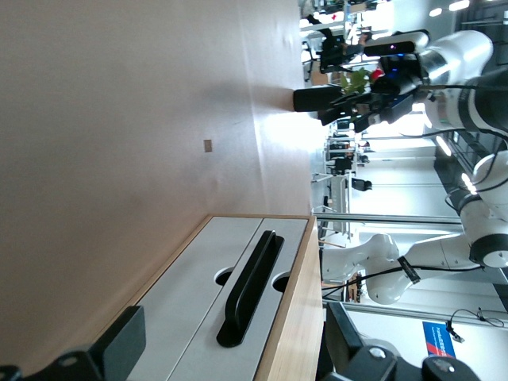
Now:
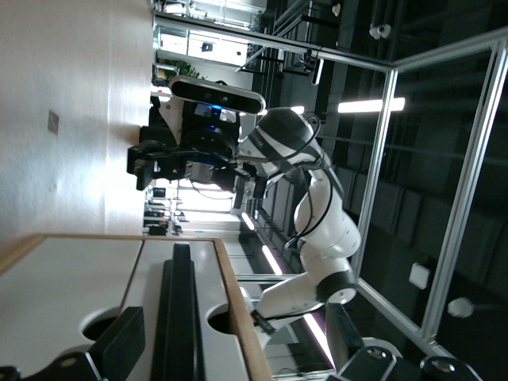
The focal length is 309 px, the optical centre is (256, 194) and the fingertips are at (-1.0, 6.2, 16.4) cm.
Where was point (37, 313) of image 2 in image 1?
[200, 267]
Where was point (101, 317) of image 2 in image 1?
[224, 272]
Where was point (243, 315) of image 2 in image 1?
[293, 281]
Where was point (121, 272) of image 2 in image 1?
[242, 243]
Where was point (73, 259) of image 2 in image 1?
[222, 233]
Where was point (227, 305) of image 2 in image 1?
[290, 272]
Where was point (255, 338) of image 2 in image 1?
[291, 296]
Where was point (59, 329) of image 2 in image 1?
[206, 277]
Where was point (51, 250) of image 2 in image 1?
[213, 226]
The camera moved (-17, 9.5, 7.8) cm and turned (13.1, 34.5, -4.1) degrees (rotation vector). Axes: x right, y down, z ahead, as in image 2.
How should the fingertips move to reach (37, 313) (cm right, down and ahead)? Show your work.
Same point in image 1: (200, 267)
Lens distortion: small
Without the rotation = (200, 267) rotated by (-13.1, -34.5, 4.1) degrees = (-88, 385)
Shift in x = -88 − 37 = -125 px
Pixels from centre = -88 − 256 = -344 px
Depth = (focal length × move right − pixels from centre × move ahead) ÷ shift = (309 × (-17) − (-344) × 7.8) ÷ (-125) = (-5253 − (-2683.2)) ÷ (-125) = -2569.8 ÷ (-125) = 20.6 cm
Right of the camera ≈ -14.8 cm
Down from the camera ≈ 8.1 cm
From the fingertips = (right, down, depth) − fingertips = (-14.8, 8.1, 20.6) − (-1.0, 6.2, 16.4) = (-13.8, 1.9, 4.2) cm
Would the fingertips close on that exact spot? no
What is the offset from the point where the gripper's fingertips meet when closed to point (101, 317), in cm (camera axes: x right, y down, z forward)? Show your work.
Same point in image 1: (224, 272)
Lens distortion: small
Without the rotation = (224, 272) rotated by (-13.1, -34.5, 4.1) degrees = (-40, 386)
Shift in x = -40 − 101 = -141 px
Pixels from centre = -40 − 256 = -296 px
Depth = (focal length × move right − pixels from centre × move ahead) ÷ shift = (309 × (-17) − (-296) × 7.8) ÷ (-141) = (-5253 − (-2308.8)) ÷ (-141) = -2944.2 ÷ (-141) = 20.9 cm
Right of the camera ≈ -10.6 cm
Down from the camera ≈ 8.5 cm
From the fingertips = (right, down, depth) − fingertips = (-10.6, 8.5, 20.9) − (-1.0, 6.2, 16.4) = (-9.6, 2.3, 4.5) cm
Would the fingertips close on that exact spot? no
